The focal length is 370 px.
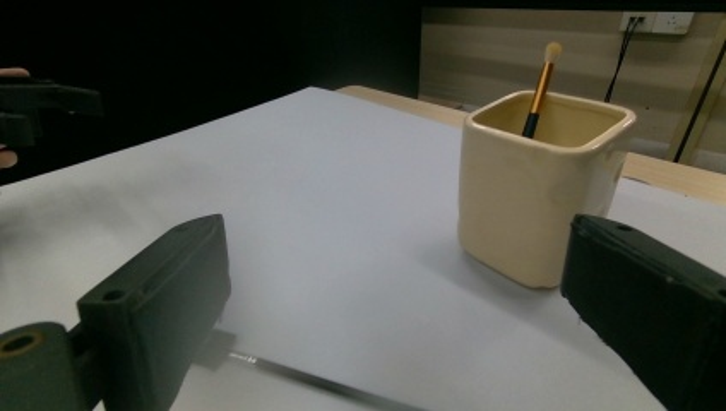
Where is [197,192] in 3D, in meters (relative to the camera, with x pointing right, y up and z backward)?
(-0.185, 0.014, -0.417)

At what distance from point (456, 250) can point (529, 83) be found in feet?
4.577

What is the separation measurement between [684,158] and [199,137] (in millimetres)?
1464

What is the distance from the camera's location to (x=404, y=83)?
142.0cm

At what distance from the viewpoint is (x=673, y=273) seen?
0.208 ft

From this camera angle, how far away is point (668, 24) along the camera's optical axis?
3.545ft

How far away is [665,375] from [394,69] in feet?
4.539

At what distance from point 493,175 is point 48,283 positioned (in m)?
0.368

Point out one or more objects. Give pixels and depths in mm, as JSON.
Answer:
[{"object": "cup", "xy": [538, 184], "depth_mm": 209}, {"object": "black brush", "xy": [281, 369], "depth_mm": 225}]

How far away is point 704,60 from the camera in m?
1.071

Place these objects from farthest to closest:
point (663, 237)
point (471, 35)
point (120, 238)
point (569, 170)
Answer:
point (471, 35) → point (120, 238) → point (663, 237) → point (569, 170)

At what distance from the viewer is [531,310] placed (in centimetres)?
24.2

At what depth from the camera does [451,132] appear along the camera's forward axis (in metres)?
0.481

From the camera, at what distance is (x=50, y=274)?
1.060ft

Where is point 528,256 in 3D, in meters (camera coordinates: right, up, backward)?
(0.106, -0.032, -0.236)

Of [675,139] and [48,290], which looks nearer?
[48,290]

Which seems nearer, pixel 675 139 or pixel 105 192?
pixel 105 192

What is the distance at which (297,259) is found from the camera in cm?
30.8
